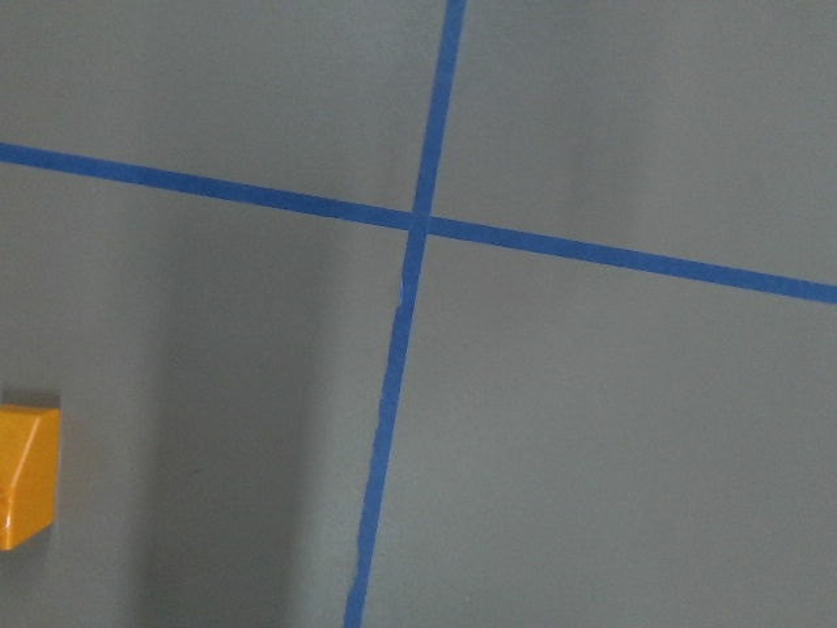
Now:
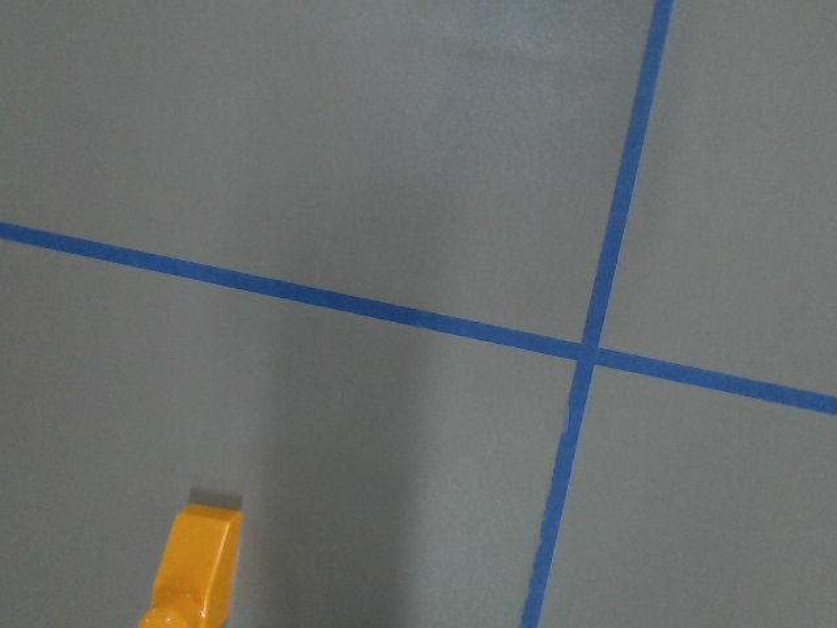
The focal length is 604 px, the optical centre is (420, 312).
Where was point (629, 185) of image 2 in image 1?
[455, 44]
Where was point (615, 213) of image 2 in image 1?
[441, 75]
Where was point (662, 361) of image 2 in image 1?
[495, 228]
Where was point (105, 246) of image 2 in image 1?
out of view
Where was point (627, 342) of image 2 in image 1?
[459, 210]
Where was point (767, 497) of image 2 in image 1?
[603, 362]
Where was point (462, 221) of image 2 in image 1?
[281, 87]
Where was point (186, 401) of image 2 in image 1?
out of view
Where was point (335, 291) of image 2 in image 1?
[148, 167]
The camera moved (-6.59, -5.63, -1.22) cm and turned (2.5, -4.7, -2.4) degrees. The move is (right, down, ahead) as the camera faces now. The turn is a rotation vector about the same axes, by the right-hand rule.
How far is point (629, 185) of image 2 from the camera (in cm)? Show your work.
Same point in image 1: (455, 44)
Lens distortion: small
With the camera's turn undone = (455, 44) rotated by (-2.5, 4.7, 2.4) degrees = (515, 75)
Disparity in x = 515 − 629 = -114 px
Pixels from centre = 515 − 420 = 95 px
Depth = (focal length × move right − pixels from centre × move ahead) ÷ disparity = (604 × (-6.59) − 95 × (-1.22)) ÷ (-114) = (-3980.36 − (-115.9)) ÷ (-114) = -3864.46 ÷ (-114) = 33.9 cm
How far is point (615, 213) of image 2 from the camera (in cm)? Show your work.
Same point in image 1: (441, 75)
Lens distortion: small
With the camera's turn undone = (441, 75) rotated by (-2.5, 4.7, 2.4) degrees = (499, 106)
Disparity in x = 499 − 615 = -116 px
Pixels from centre = 499 − 420 = 79 px
Depth = (focal length × move right − pixels from centre × move ahead) ÷ disparity = (604 × (-6.59) − 79 × (-1.22)) ÷ (-116) = (-3980.36 − (-96.38)) ÷ (-116) = -3883.98 ÷ (-116) = 33.5 cm
